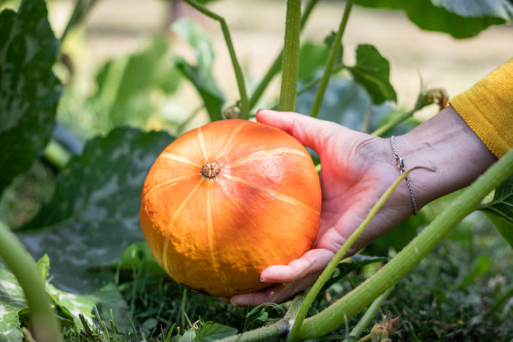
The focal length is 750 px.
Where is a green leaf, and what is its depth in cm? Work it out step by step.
Location: (95, 208)
Endpoints: (54, 282), (139, 131)
Apparent size = √((139 - 54)² + (282 - 131)²) = 173 px
True size ≈ 16.4 cm
Depth = focal length · true size / apparent size = 750 · 16.4 / 173 = 71.1 cm
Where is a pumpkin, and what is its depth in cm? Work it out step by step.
Location: (230, 206)
Endpoints: (153, 253), (309, 156)
Apparent size = √((309 - 153)² + (253 - 156)²) = 184 px
True size ≈ 13.3 cm
Depth = focal length · true size / apparent size = 750 · 13.3 / 184 = 54.2 cm
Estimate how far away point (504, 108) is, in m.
0.57
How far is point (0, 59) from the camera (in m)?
0.64
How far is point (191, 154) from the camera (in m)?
0.56
